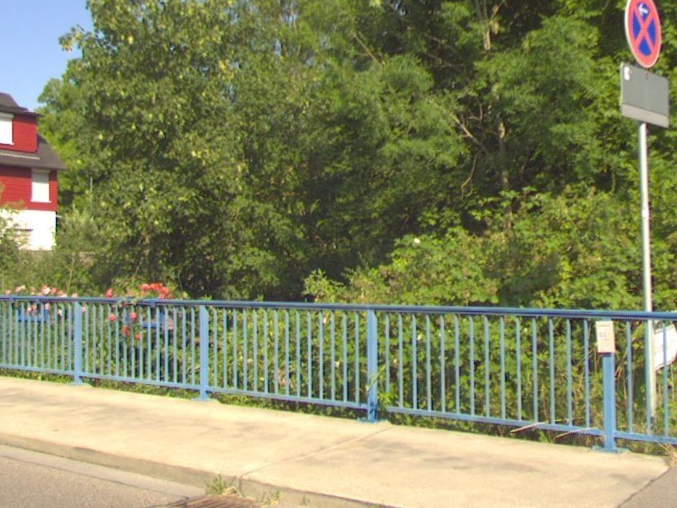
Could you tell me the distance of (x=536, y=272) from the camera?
940 centimetres

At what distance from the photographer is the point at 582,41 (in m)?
12.0

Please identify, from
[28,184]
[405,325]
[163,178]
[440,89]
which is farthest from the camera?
[28,184]

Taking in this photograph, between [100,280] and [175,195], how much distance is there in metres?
5.34

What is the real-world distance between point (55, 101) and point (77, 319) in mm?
52752

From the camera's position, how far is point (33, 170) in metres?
41.0

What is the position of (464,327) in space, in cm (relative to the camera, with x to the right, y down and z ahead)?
(119, 68, 831)

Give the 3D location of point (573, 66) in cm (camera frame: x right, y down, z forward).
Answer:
(310, -242, 1151)

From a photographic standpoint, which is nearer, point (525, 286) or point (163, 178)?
point (525, 286)

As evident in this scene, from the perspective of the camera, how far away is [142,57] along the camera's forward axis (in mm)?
17668

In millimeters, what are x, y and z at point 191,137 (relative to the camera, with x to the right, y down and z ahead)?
(-3153, -2412, 18099)

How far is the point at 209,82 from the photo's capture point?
21.9 meters

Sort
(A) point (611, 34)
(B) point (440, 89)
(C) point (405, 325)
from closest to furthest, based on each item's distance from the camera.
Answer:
(C) point (405, 325), (A) point (611, 34), (B) point (440, 89)

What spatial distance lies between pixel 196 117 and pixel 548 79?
28.1 feet

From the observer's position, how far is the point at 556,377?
874cm

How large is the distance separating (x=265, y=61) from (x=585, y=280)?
1470 cm

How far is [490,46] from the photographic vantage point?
47.8 ft

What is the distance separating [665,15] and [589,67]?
14.5ft

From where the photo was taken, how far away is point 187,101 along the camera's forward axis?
17.2m

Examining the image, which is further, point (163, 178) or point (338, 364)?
point (163, 178)

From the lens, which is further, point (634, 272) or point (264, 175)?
point (264, 175)

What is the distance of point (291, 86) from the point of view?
21.6 meters

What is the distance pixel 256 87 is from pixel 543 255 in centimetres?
1348
